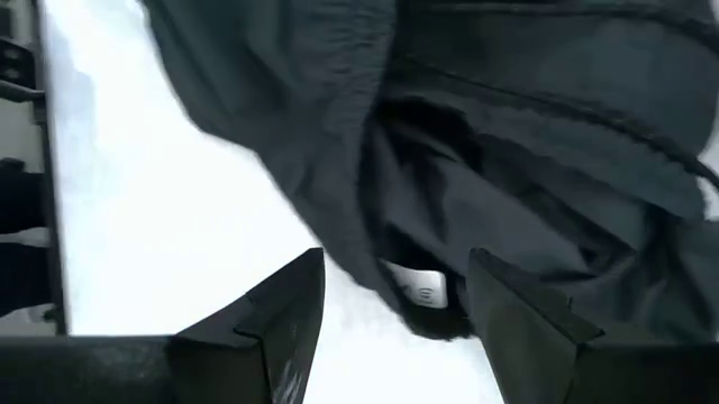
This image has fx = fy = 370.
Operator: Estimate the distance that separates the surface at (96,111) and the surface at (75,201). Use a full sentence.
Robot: The surface at (75,201) lies at a distance from the surface at (96,111) of about 3.2 in.
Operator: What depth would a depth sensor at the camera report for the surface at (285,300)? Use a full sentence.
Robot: Looking through the camera, the surface at (285,300) is about 2.8 in away.
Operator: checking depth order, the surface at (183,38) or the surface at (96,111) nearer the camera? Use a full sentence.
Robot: Of the surface at (96,111) and the surface at (183,38), the one nearer the lens is the surface at (183,38).
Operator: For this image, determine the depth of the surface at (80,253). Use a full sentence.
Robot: The camera sees the surface at (80,253) at a depth of 12.4 in.
